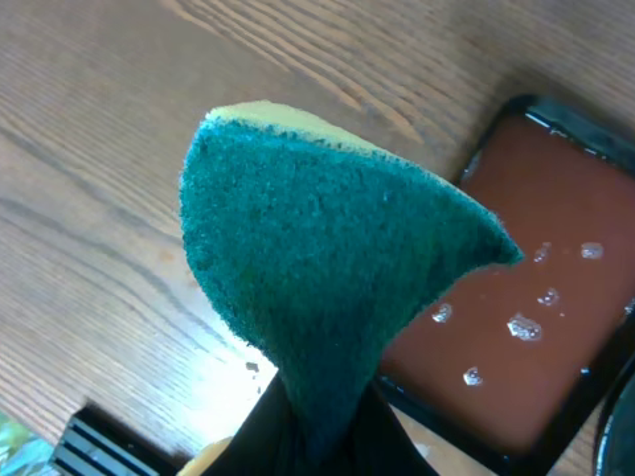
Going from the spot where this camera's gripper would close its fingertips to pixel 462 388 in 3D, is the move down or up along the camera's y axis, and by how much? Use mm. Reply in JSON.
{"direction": "down", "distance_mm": 99}

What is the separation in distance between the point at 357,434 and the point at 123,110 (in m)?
0.434

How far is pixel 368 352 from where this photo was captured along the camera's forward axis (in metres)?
0.071

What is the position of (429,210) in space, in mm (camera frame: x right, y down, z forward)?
(18, -4, 68)

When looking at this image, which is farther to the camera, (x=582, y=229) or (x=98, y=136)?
(x=98, y=136)

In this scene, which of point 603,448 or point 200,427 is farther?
point 200,427

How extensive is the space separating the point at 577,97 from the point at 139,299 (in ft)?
1.451

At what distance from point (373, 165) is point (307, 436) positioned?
47mm

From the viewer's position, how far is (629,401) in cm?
35.5

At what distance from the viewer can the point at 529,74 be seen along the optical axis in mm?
366

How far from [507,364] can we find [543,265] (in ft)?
0.299

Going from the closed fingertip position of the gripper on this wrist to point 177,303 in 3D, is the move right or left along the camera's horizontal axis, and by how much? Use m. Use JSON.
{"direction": "left", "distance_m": 0.137}

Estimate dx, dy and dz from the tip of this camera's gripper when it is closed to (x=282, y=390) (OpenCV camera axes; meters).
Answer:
(-0.007, -0.003, -0.009)

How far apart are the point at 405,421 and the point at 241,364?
0.530 feet

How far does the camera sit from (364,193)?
6.6 cm

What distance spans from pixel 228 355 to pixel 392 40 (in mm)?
330

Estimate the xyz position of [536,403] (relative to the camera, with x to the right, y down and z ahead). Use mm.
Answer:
(189, 143, 366)

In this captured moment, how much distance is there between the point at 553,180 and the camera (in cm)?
35.8

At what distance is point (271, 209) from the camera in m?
0.067

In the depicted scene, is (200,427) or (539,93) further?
(200,427)

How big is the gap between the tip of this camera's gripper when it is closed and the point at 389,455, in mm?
35

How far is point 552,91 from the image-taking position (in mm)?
363

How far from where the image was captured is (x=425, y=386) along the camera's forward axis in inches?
15.02

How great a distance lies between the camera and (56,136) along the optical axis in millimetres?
434

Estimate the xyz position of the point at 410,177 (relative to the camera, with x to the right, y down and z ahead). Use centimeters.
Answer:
(1.4, -0.9, 6.6)
